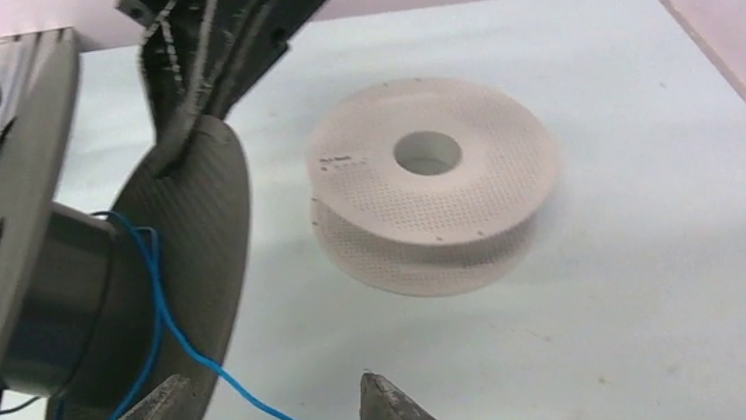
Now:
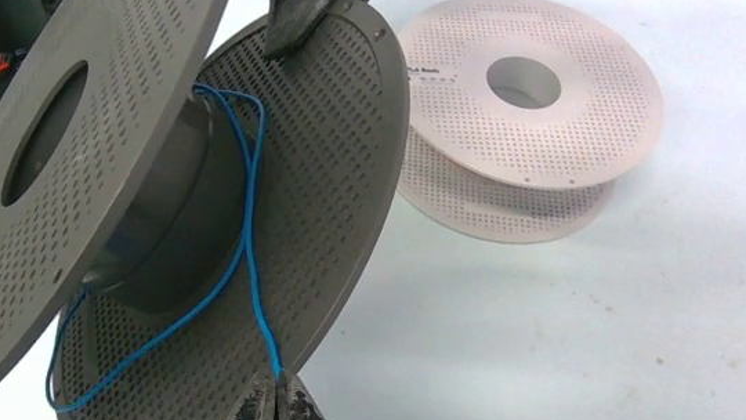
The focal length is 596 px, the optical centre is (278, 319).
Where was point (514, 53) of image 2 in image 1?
[415, 128]
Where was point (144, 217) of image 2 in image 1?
[55, 346]
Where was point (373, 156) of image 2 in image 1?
[213, 271]
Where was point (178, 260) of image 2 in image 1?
[92, 375]
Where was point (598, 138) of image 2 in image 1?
[500, 190]
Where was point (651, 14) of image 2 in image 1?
[547, 66]
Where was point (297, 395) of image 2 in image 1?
on the gripper
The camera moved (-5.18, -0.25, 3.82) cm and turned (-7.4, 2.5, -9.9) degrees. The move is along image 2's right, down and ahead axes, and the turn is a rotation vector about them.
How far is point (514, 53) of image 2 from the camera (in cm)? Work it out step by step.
Match in image 1: (415, 128)
Lens distortion: small
Corrected for the turn = (415, 128) rotated by (7.4, -2.5, 9.9) degrees = (433, 68)
Disparity in x = 433 − 514 = -81 px
Pixels from centre = 433 − 278 = 155 px
Depth = (focal length × move right − pixels from centre × move ahead) ÷ disparity = (596 × (-5.18) − 155 × 3.82) ÷ (-81) = (-3087.28 − 592.1) ÷ (-81) = -3679.38 ÷ (-81) = 45.4 cm
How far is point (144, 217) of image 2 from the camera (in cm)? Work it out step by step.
Match in image 1: (55, 346)
Lens distortion: small
Corrected for the turn = (55, 346) rotated by (7.4, -2.5, 9.9) degrees = (29, 227)
Disparity in x = 29 − 144 = -115 px
Pixels from centre = 29 − 278 = -249 px
Depth = (focal length × move right − pixels from centre × move ahead) ÷ disparity = (596 × (-5.18) − (-249) × 3.82) ÷ (-115) = (-3087.28 − (-951.18)) ÷ (-115) = -2136.1 ÷ (-115) = 18.6 cm
